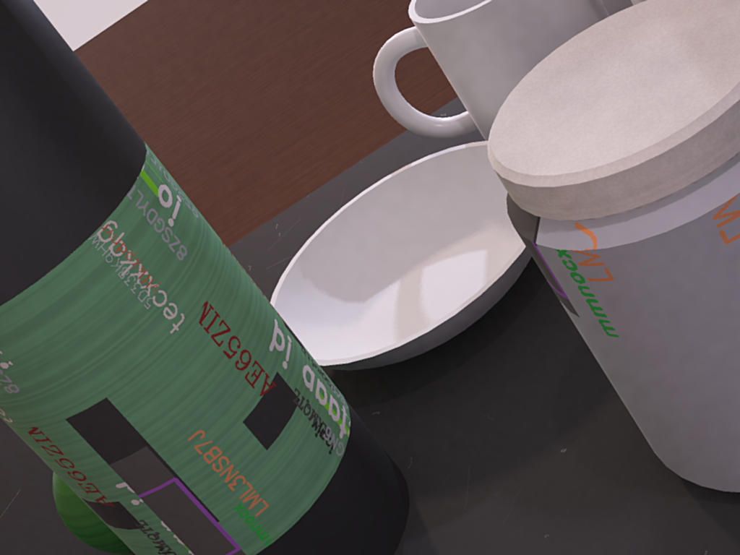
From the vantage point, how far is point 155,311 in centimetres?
35.1

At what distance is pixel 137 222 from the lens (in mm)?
348

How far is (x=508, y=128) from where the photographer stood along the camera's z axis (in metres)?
0.330

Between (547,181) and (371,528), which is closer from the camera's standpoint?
(547,181)

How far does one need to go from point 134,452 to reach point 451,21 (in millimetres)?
244

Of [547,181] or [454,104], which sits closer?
[547,181]

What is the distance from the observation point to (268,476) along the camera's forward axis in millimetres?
379

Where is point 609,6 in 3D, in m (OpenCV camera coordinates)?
(0.117, -0.132, 0.599)

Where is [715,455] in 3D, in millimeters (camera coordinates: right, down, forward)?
(95, 49, 339)

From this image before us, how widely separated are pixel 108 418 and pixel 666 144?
17.6cm

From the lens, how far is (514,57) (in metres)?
0.518

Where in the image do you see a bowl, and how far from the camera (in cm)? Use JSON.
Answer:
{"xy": [404, 264], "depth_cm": 55.0}

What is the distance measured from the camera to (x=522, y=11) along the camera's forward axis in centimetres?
50.8

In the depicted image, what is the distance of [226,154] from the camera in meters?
3.096

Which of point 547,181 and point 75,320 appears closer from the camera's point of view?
point 547,181

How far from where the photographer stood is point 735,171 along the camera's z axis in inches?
11.38

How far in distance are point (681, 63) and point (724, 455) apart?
0.357 feet

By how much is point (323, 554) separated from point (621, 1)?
329mm
